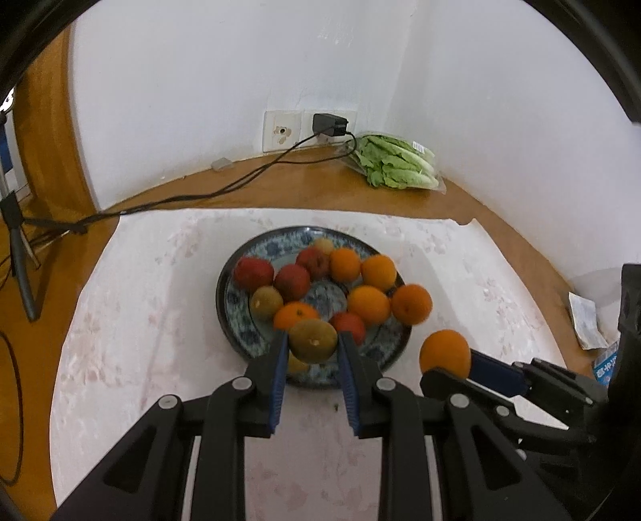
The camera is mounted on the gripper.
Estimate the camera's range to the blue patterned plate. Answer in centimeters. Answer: 18.7 centimeters.
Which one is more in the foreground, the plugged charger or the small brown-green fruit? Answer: The small brown-green fruit is nearer the lens.
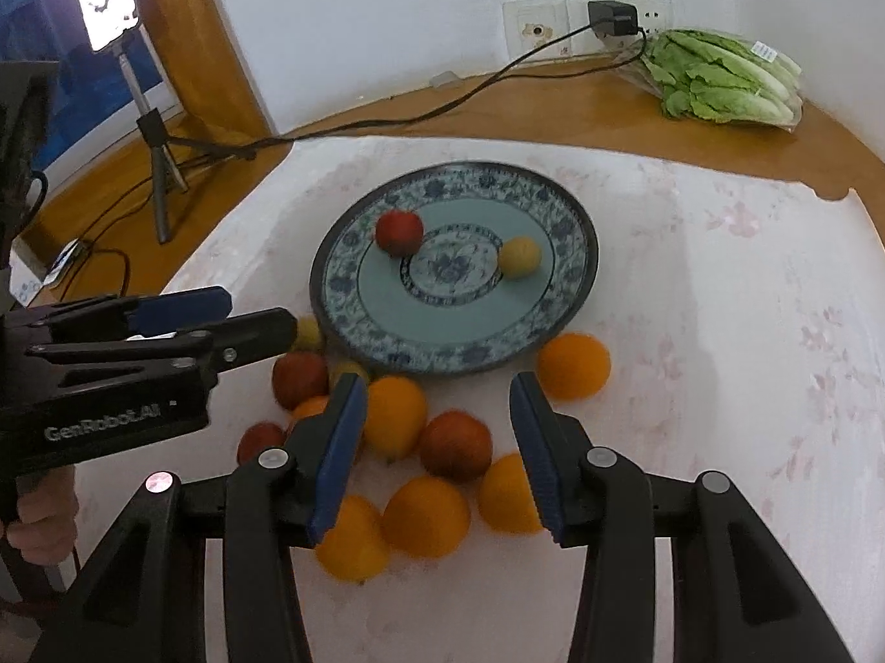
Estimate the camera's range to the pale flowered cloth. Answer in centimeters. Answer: 16.0 centimeters.
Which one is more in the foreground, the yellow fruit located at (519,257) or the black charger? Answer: The yellow fruit is nearer the lens.
